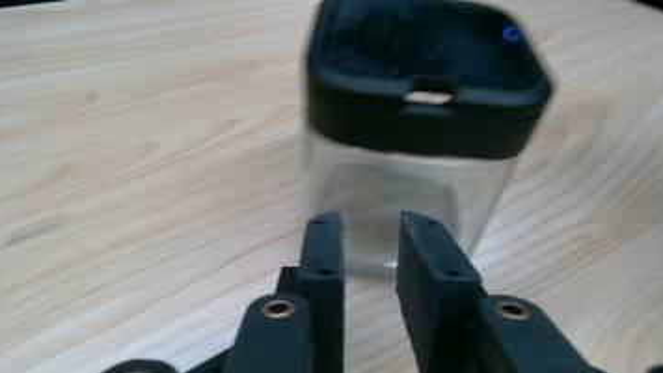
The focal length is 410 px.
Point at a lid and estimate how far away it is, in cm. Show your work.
Position in the image: (429, 84)
Edges: (307, 69), (549, 84)
Span in the image = √((549 - 307)² + (84 - 69)²) = 242 px
Actual span ≈ 6.7 cm
Distance = focal length · actual span / span in the image = 410 · 6.7 / 242 = 11.4 cm
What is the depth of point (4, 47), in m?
0.283
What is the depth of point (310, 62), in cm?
11.4
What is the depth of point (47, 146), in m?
0.215
